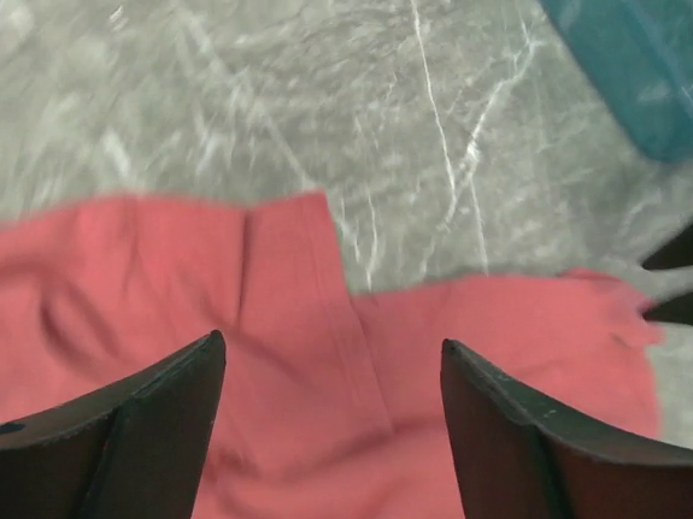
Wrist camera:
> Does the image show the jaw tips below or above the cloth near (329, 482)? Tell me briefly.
The jaw tips appear above the cloth near (329, 482) in the image.
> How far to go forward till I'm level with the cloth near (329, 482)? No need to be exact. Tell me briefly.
Approximately 0.03m.
